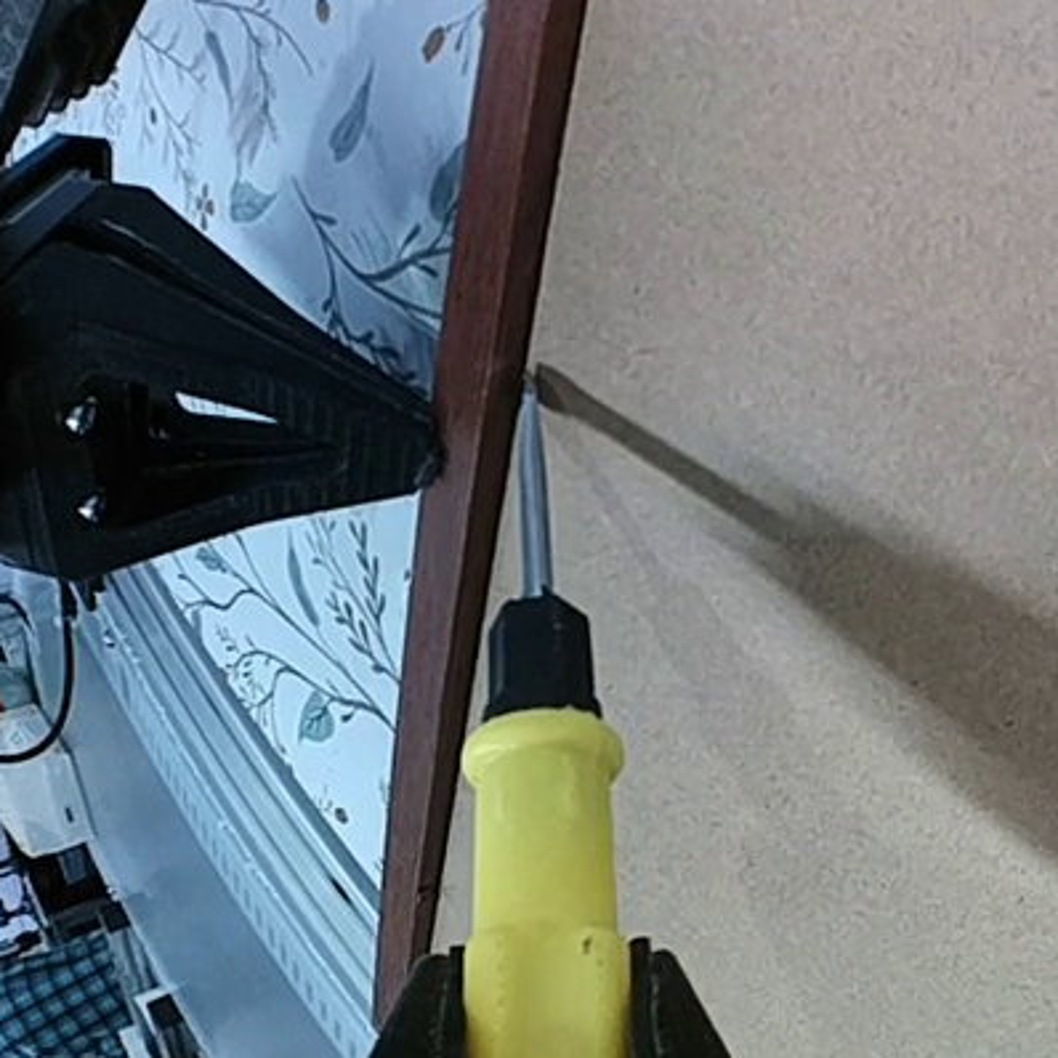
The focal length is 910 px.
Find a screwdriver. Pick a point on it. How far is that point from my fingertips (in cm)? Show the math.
Where the fingertips would meet: at (547, 990), depth ~ 9.3 cm
Screwdriver: at (546, 984), depth ~ 7.7 cm
Forward = object depth - fingertip depth = 7.7 - 9.3 = -1.6 cm
Right of the fingertips ~ 0.0 cm
Down from the fingertips ~ -1.0 cm
Distance = sqrt(forward**2 + right**2 + down**2) = sqrt((-1.6)**2 + 0.0**2 + (-1.0)**2) = 1.9 cm
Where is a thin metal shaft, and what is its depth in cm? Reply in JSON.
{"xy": [535, 479], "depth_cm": 14.5}
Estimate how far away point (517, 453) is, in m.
0.157
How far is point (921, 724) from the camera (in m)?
0.109
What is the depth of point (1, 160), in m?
0.133
